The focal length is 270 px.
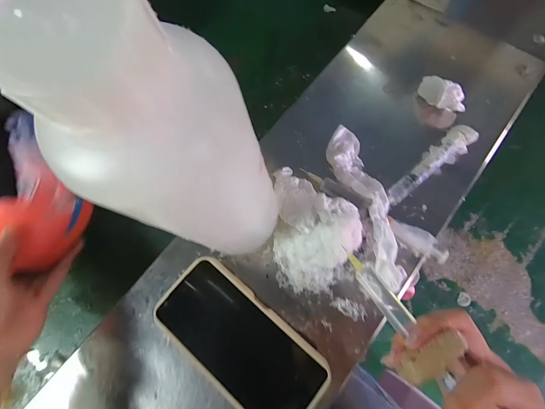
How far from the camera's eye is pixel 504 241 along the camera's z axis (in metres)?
0.976

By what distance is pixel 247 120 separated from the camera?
175 millimetres

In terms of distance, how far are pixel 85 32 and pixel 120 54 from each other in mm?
12

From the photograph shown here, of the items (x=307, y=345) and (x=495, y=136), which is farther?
(x=495, y=136)

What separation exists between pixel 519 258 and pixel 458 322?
1107mm

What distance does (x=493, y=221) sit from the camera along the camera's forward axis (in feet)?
3.255

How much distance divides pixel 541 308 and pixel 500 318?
16.0 cm

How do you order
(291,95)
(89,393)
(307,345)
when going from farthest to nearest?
(291,95) > (89,393) > (307,345)

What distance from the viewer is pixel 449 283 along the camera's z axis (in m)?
0.942

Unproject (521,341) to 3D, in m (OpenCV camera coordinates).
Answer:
(0.828, 0.453, 0.876)

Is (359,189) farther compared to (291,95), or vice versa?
(291,95)

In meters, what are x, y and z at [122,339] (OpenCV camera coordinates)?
(-0.159, 0.143, 0.304)

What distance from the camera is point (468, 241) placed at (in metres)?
0.995

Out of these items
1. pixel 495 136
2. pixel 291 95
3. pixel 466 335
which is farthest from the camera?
pixel 291 95

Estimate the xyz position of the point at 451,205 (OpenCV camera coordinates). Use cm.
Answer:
(20.6, 0.1, 30.4)

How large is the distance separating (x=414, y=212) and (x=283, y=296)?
0.176 meters

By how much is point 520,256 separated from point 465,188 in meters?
0.984

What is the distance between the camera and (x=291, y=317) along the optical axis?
0.290 m

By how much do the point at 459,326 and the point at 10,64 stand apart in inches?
10.40

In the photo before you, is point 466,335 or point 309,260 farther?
point 309,260

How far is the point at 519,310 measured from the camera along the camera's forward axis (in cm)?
91.1

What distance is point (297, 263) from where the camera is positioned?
29.7cm

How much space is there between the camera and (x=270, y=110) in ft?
1.327
